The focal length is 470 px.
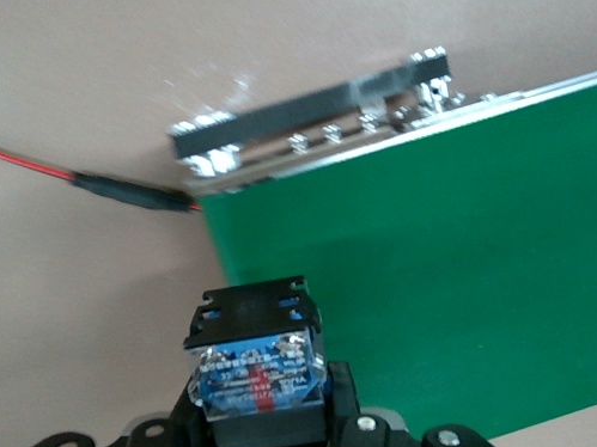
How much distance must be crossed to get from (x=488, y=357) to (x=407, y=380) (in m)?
0.038

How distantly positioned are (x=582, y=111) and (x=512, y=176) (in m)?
0.037

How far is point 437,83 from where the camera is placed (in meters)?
0.201

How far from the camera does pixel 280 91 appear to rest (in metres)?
0.232

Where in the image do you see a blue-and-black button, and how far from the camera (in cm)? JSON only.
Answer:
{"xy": [256, 371], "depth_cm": 11.7}

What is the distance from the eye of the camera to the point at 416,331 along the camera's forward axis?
0.661ft

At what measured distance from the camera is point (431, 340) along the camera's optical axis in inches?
7.99

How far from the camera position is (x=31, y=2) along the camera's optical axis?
210 millimetres

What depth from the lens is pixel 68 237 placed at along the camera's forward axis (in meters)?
0.241

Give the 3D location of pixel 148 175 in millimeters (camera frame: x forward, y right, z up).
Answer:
(237, -76, 25)

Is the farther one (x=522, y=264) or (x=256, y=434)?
(x=522, y=264)

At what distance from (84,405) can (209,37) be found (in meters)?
0.216

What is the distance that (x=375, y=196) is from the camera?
183mm

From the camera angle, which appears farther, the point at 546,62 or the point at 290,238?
the point at 546,62

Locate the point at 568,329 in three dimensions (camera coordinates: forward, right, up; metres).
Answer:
(0.206, 0.121, -0.047)

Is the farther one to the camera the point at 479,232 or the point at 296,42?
the point at 296,42

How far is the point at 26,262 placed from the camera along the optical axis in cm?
24.2
